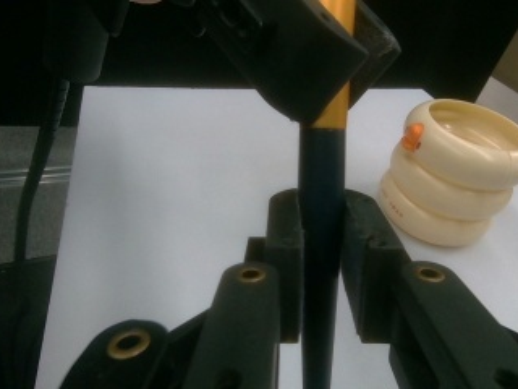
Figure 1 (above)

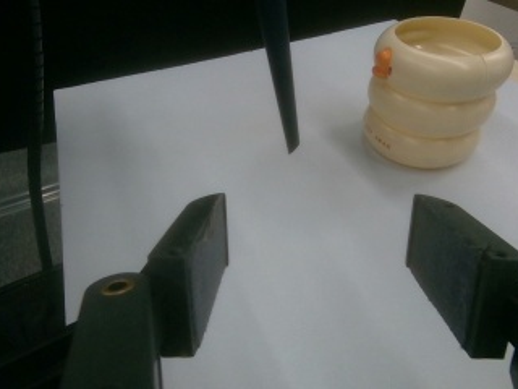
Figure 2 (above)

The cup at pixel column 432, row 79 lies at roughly 0.24 m from the camera.
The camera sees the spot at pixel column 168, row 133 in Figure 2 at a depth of 0.36 m.
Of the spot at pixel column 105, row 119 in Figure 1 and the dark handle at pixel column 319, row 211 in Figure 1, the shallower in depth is the dark handle at pixel column 319, row 211 in Figure 1.
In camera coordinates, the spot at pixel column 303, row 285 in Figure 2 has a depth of 0.23 m.
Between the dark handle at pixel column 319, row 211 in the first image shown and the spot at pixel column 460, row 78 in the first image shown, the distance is 1.24 m.
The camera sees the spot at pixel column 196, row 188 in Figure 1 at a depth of 0.32 m.
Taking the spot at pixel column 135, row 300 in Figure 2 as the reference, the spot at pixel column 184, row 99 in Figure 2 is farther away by 0.34 m.
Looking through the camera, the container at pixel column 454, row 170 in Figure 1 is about 0.25 m away.
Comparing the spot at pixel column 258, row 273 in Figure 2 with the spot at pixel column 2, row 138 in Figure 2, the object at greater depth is the spot at pixel column 2, row 138 in Figure 2.
